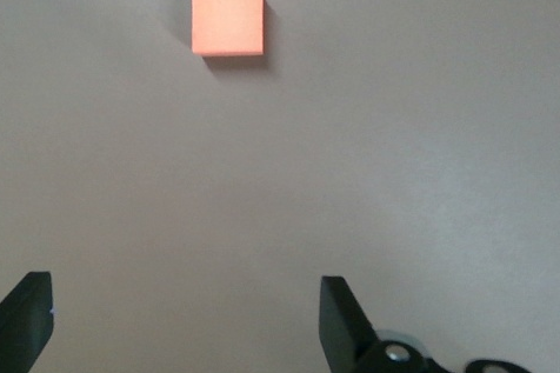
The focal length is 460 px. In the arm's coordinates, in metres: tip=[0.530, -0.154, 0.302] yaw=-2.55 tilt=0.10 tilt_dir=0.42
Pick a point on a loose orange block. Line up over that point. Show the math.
Loose orange block: pixel (229, 19)
Going straight down, the gripper lands at: (236, 166)
Gap right in the picture: about -0.001 m
Gap up in the picture: about 0.140 m
Picture right, in the arm's axes = (cos(yaw), sin(yaw)) = (cos(-2.55), sin(-2.55)) = (-0.830, -0.558)
Picture up, in the arm's axes = (-sin(yaw), cos(yaw)) = (0.558, -0.830)
Move = gap right * picture right + gap up * picture up = -0.001 * (-0.830, -0.558) + 0.140 * (0.558, -0.830) = (0.079, -0.116) m
New position = tip + move = (0.530, -0.154) + (0.079, -0.116) = (0.609, -0.270) m
Length of the move = sqrt(0.079^2 + (-0.116)^2) = 0.140 m
Already lined up (within 0.02 m)? 0.140 >= 0.02, so no
